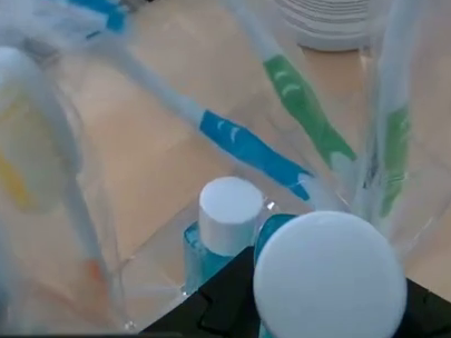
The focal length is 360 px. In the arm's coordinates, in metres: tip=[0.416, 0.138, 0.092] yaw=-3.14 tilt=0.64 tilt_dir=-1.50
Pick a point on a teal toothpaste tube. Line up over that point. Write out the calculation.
Teal toothpaste tube: pixel (329, 286)
Where the gripper would land: (299, 258)
Offset right in the image ≈ 0.004 m
Offset up in the image ≈ -0.009 m
Image right, in the arm's axes = (cos(yaw), sin(yaw)) = (cos(-3.14), sin(-3.14)) = (-1.000, -0.002)
Image up, in the arm's axes = (-sin(yaw), cos(yaw)) = (0.002, -1.000)
Move = offset right × image right + offset up × image up = 0.004 × (-1.000, -0.002) + (-0.009) × (0.002, -1.000) = (-0.004, 0.009) m
Target = tip + move = (0.416, 0.138) + (-0.004, 0.009) = (0.412, 0.147) m
Distance to move = √((-0.004)² + 0.009²) = 0.010 m
Already lined up (within 0.02 m)? 0.010 < 0.02, so yes
